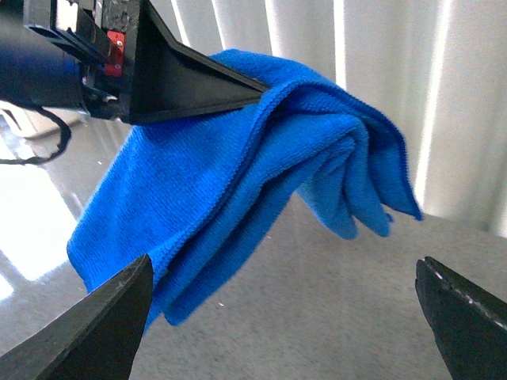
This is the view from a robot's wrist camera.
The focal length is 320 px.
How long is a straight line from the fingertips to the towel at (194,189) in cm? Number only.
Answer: 8.2
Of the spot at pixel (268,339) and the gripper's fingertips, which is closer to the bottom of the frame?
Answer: the spot at pixel (268,339)
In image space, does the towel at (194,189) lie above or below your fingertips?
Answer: above
